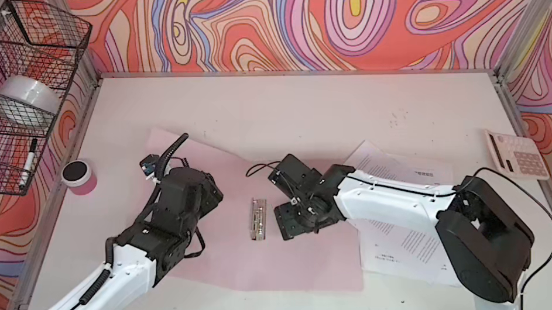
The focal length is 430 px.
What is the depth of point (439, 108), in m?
1.170
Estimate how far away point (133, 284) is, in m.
0.548
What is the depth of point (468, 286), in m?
0.536
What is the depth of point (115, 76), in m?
1.265
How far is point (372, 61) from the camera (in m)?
1.259
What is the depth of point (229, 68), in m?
1.263
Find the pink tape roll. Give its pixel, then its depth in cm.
(75, 174), 95.7 cm
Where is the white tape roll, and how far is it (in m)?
(28, 92), 0.734 m
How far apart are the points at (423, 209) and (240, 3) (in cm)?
76.2
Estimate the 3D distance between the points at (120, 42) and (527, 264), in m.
1.072
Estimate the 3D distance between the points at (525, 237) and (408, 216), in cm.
13.9
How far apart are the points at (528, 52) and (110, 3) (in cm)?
112.6
